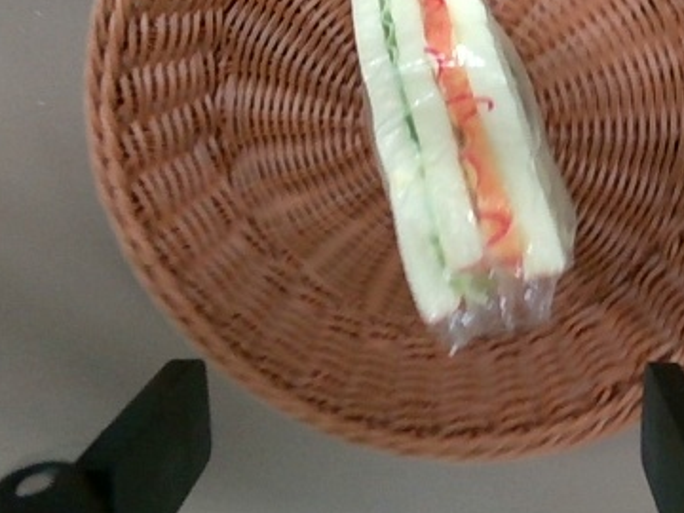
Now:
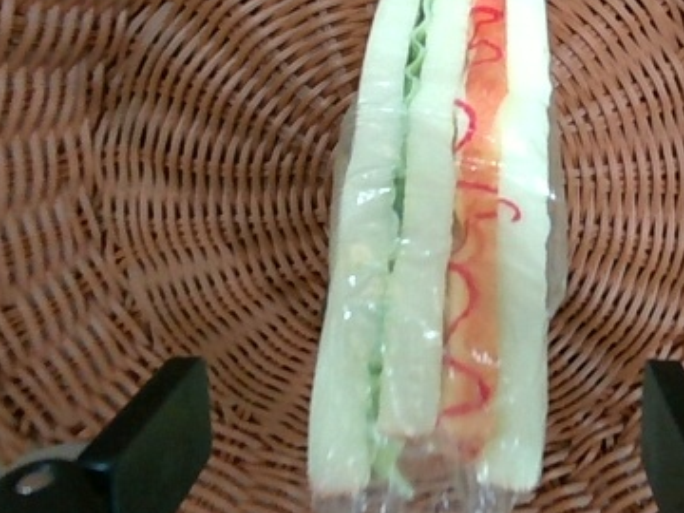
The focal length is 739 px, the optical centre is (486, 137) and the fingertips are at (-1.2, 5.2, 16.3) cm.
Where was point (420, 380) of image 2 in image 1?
[462, 233]
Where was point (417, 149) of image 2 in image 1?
[411, 93]
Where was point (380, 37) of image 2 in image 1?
[361, 29]
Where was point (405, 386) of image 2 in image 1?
[455, 240]
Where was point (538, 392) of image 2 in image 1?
[541, 209]
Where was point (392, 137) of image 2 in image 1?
[393, 93]
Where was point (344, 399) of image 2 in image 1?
[423, 264]
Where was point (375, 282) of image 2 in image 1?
[413, 188]
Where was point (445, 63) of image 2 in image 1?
[409, 26]
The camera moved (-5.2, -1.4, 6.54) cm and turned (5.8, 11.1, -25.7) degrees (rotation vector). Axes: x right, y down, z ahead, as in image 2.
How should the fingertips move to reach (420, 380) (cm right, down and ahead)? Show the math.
Match in image 1: (462, 233)
Lens distortion: small
Without the rotation = (462, 233) rotated by (-5.8, -11.1, 25.7) degrees = (260, 258)
Parallax in x = 260 - 420 = -160 px
Pixels from centre = 260 - 486 = -226 px
Depth = (focal length × move right - pixels from centre × move ahead) / parallax = (739 × (-5.2) - (-226) × 6.54) / (-160) = (-3842.8 - (-1478.04)) / (-160) = -2364.76 / (-160) = 14.8 cm
Right of the camera = (x - centre x) × depth / focal length = (420 - 486) × 14.8 / 739 = -1.3 cm
Down from the camera = (y - centre y) × depth / focal length = (380 - 137) × 14.8 / 739 = 4.9 cm
Offset = (right, down, depth) - fingertips = (-1.3, 4.9, 14.8) - (-1.2, 5.2, 16.3) = (-0.1, -0.3, -1.5) cm
Between the fingers? yes
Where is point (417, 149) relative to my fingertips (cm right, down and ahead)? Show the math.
Match in image 1: (411, 93)
Lens distortion: small
Without the rotation = (411, 93) rotated by (-5.8, -11.1, 25.7) degrees = (278, 104)
Parallax in x = 278 - 417 = -139 px
Pixels from centre = 278 - 486 = -208 px
Depth = (focal length × move right - pixels from centre × move ahead) / parallax = (739 × (-5.2) - (-208) × 6.54) / (-139) = (-3842.8 - (-1360.32)) / (-139) = -2482.48 / (-139) = 17.9 cm
Right of the camera = (x - centre x) × depth / focal length = (417 - 486) × 17.9 / 739 = -1.7 cm
Down from the camera = (y - centre y) × depth / focal length = (149 - 137) × 17.9 / 739 = 0.3 cm
Offset = (right, down, depth) - fingertips = (-1.7, 0.3, 17.9) - (-1.2, 5.2, 16.3) = (-0.5, -4.9, 1.6) cm
Between the fingers? no
